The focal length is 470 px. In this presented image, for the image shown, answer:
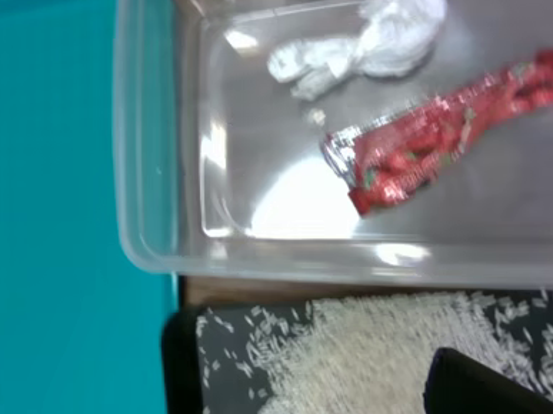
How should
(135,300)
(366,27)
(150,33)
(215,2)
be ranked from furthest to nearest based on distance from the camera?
(135,300) → (215,2) → (366,27) → (150,33)

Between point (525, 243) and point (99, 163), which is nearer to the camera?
point (525, 243)

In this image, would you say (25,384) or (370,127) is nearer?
(370,127)

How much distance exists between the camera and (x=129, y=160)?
0.238m

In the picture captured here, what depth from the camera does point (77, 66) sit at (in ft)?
1.165

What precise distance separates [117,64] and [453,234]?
0.225 meters

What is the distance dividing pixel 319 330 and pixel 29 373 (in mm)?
237

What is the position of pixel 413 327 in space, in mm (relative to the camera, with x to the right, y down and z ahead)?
(84, 75, 306)

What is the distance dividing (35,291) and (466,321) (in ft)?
1.031

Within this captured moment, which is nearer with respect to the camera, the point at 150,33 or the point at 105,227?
the point at 150,33

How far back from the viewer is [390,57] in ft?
0.953

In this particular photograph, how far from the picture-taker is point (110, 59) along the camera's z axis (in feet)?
1.149

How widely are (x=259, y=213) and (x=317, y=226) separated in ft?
0.134

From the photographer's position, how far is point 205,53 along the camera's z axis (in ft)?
1.093

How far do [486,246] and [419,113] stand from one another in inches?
3.61

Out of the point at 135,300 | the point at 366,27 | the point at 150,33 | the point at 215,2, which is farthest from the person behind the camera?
the point at 135,300

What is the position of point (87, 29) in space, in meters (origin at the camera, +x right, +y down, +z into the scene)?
(-0.152, -0.144, 0.355)

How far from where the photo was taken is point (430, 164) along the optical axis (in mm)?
283

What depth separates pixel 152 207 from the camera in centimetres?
25.7

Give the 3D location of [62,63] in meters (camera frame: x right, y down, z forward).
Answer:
(-0.176, -0.118, 0.358)

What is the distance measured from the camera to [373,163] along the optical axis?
0.938ft

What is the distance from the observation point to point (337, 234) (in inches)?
12.47

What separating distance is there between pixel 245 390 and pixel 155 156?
0.173 meters
